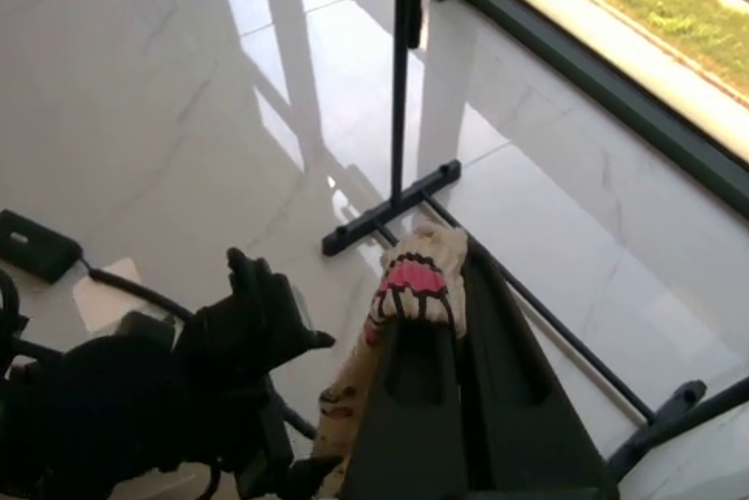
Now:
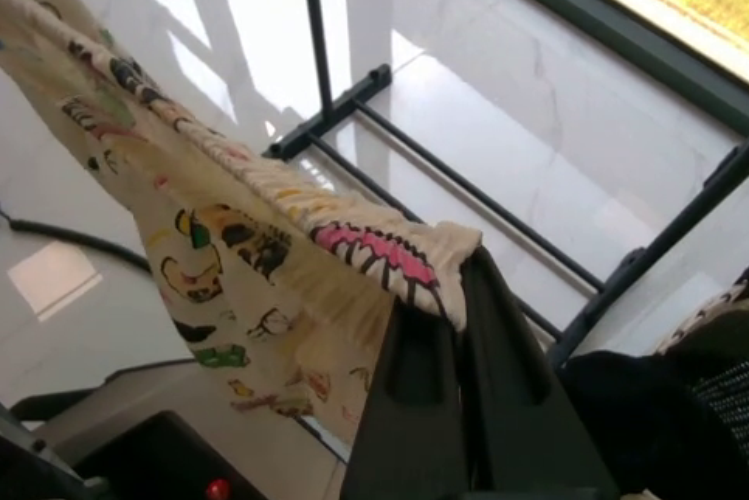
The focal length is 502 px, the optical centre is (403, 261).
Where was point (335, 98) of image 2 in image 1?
[405, 188]
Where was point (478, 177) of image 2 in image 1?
[535, 283]
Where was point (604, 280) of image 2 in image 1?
[654, 409]
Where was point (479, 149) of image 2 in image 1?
[540, 254]
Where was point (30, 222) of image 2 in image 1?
[108, 274]
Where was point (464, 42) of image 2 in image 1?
[535, 145]
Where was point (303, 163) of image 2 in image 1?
[361, 248]
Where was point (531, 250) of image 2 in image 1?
[582, 366]
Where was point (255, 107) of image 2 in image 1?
[327, 187]
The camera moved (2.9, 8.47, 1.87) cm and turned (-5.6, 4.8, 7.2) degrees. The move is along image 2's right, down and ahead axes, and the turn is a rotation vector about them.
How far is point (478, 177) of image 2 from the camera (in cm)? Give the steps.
Match in image 1: (535, 283)
Lens distortion: small
Corrected for the turn = (535, 283) rotated by (5.6, -4.8, -7.2) degrees = (490, 220)
Shift in y = 220 - 177 = 43 px
Pixels from centre = 220 - 261 = -41 px
Depth = (focal length × move down - pixels from centre × move ahead) / shift = (502 × 8.47 - (-41) × 1.87) / 43 = (4251.94 - (-76.67)) / 43 = 4328.61 / 43 = 100.7 cm
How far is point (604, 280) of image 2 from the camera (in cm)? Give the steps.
Match in image 1: (654, 409)
Lens distortion: small
Corrected for the turn = (654, 409) rotated by (5.6, -4.8, -7.2) degrees = (612, 325)
Shift in y = 325 - 280 = 45 px
Pixels from centre = 325 - 261 = 64 px
Depth = (focal length × move down - pixels from centre × move ahead) / shift = (502 × 8.47 - 64 × 1.87) / 45 = (4251.94 - 119.68) / 45 = 4132.26 / 45 = 91.8 cm
